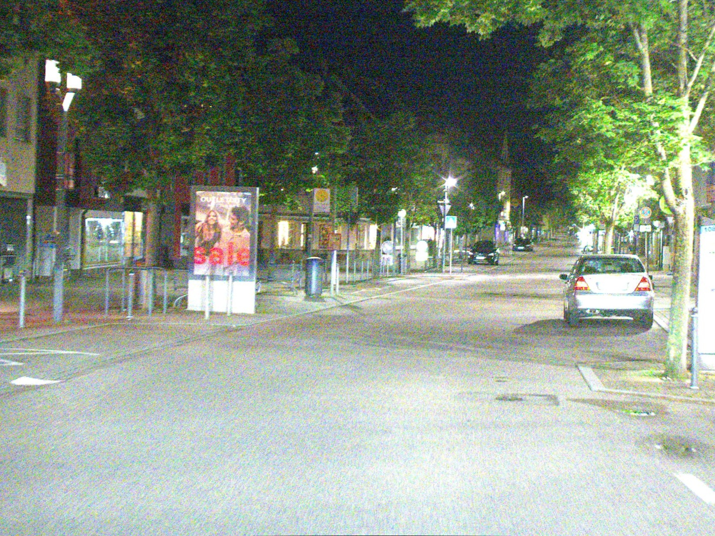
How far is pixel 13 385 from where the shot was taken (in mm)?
15806

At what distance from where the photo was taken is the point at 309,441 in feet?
39.2

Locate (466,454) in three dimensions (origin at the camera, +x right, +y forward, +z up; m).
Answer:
(0.80, 11.31, -1.37)

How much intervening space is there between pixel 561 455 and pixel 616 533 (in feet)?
9.67

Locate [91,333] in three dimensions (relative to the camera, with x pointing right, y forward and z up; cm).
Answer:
(-419, 2414, -103)

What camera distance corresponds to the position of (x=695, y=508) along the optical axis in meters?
9.26

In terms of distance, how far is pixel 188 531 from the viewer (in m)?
8.16

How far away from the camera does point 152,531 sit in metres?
8.14

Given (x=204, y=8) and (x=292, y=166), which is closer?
(x=204, y=8)

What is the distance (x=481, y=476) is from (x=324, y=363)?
30.3 feet

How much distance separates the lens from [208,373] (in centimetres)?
1789

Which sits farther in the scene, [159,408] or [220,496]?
[159,408]

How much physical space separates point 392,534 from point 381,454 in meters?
3.05

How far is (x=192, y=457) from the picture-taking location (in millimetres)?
10826

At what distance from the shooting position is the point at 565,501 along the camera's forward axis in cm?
951

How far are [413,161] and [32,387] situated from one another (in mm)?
47528

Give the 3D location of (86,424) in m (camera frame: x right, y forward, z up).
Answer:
(-2.22, 12.61, -1.28)

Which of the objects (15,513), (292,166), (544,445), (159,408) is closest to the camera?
(15,513)

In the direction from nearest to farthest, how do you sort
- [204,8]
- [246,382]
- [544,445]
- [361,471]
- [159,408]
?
1. [361,471]
2. [544,445]
3. [159,408]
4. [246,382]
5. [204,8]

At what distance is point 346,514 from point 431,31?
8.88 m

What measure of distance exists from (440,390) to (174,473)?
22.1ft

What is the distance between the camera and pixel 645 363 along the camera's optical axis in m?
21.0

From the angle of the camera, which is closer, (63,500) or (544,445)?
(63,500)
